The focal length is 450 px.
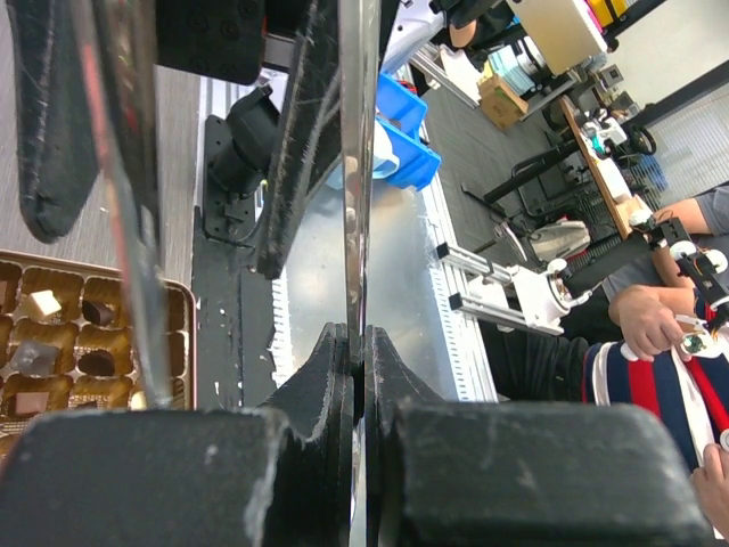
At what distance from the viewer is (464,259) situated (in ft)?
3.085

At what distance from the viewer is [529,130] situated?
5.483 meters

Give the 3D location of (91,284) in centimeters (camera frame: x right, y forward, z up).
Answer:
(-23.5, 38.1, -0.7)

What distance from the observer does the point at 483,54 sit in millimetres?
1420

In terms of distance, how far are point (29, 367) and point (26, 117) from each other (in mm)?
330

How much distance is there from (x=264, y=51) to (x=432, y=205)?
86.4cm

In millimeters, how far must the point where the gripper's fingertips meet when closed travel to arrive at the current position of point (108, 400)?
327

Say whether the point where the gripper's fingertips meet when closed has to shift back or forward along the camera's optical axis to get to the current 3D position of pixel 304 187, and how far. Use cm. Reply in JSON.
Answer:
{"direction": "back", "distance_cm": 4.0}

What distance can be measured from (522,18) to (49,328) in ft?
3.582

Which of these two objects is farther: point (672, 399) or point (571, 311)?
point (571, 311)

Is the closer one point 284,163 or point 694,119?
point 284,163

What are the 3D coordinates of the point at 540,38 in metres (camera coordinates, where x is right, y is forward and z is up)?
(0.407, 1.029, 0.553)

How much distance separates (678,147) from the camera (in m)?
3.872

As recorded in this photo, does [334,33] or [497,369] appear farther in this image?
[497,369]

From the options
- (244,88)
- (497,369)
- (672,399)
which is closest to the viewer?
(244,88)

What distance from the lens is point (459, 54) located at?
142.7cm

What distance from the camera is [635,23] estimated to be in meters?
4.249

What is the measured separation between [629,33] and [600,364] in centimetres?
471.3

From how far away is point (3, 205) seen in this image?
399 mm

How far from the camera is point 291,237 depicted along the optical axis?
11.1 cm

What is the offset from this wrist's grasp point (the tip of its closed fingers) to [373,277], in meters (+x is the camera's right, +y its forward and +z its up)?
(0.016, 0.583, 0.016)

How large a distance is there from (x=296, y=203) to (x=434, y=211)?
35.59 inches

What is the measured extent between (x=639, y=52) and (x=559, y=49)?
4.236 meters

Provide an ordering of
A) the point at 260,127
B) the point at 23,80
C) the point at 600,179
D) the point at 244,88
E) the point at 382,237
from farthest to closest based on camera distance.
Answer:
1. the point at 600,179
2. the point at 382,237
3. the point at 244,88
4. the point at 260,127
5. the point at 23,80

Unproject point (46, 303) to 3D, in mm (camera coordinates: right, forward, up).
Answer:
(-258, 357, -22)

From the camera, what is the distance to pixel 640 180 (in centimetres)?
394.3

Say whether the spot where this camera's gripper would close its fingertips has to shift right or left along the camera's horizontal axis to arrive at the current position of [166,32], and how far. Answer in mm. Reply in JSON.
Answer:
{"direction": "left", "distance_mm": 60}
